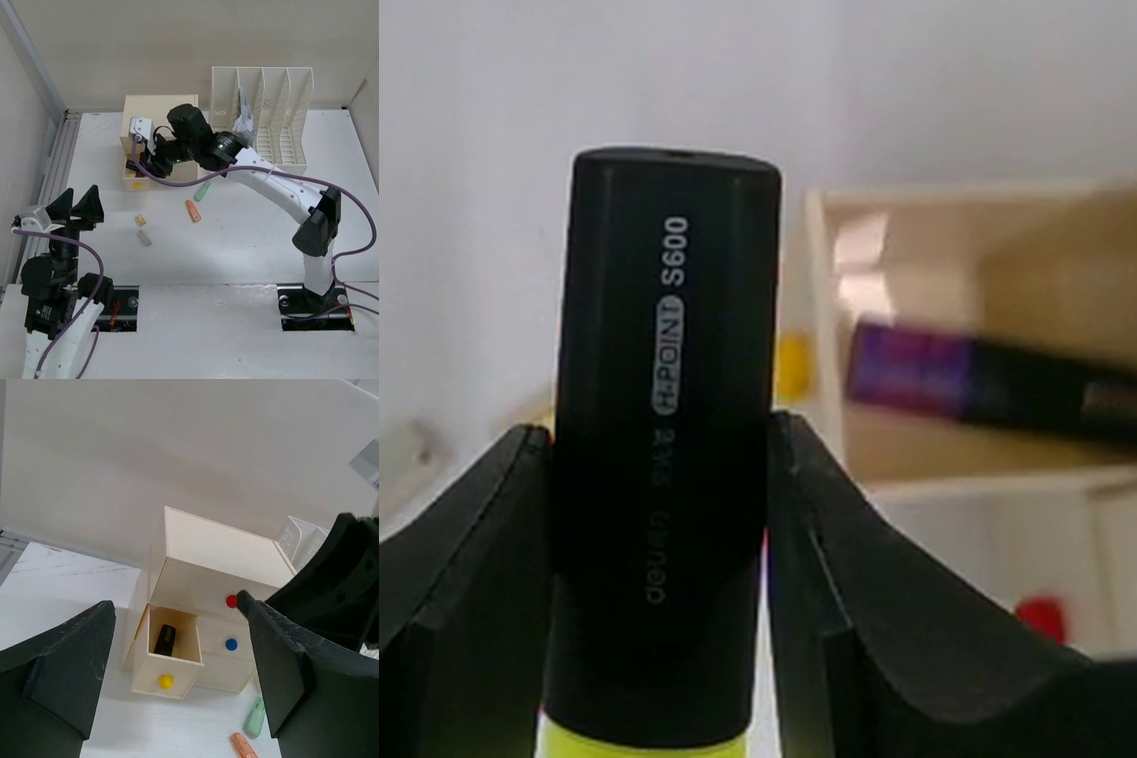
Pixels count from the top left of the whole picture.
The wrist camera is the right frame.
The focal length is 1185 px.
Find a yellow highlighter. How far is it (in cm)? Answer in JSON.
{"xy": [670, 317], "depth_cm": 13.2}
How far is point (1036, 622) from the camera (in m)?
0.374
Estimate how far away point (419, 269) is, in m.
0.428
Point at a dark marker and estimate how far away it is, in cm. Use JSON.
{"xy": [1028, 395], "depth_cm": 33.6}
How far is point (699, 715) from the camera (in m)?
0.139
